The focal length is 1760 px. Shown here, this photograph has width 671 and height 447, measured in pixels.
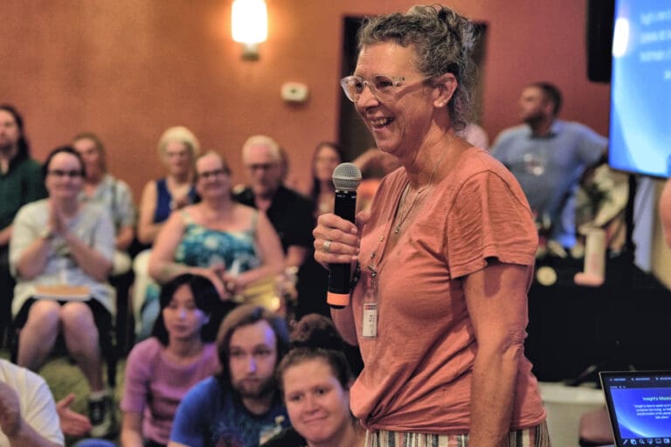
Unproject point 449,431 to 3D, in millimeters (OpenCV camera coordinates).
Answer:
(196, 357, 3014)

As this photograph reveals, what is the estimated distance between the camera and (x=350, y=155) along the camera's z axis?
13175 mm

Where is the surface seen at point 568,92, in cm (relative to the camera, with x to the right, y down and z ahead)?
(163, -91, 1229)

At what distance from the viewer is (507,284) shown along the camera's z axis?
2.85m

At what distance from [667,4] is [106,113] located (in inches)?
184

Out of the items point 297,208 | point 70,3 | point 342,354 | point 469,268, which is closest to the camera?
point 469,268

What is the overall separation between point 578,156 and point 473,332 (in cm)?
796

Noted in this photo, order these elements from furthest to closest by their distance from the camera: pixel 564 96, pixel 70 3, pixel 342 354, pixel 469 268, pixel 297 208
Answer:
pixel 564 96 → pixel 297 208 → pixel 70 3 → pixel 342 354 → pixel 469 268

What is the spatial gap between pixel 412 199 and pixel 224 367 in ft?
10.6

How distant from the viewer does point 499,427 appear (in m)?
2.86

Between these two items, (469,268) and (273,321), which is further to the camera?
(273,321)

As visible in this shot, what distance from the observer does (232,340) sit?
6447 millimetres

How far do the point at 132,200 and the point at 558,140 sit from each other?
2.67 meters

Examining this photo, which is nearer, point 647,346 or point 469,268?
point 469,268

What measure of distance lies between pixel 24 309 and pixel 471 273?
15.5ft

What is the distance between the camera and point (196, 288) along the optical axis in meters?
7.11

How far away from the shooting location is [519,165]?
424 inches

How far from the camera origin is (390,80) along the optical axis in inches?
119

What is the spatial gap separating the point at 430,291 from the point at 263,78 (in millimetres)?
9363

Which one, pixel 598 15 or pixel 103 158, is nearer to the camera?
pixel 598 15

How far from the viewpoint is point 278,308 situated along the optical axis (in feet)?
22.3

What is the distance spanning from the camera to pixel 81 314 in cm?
746

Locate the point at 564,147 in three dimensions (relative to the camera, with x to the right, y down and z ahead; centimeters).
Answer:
(141, -46, 1078)
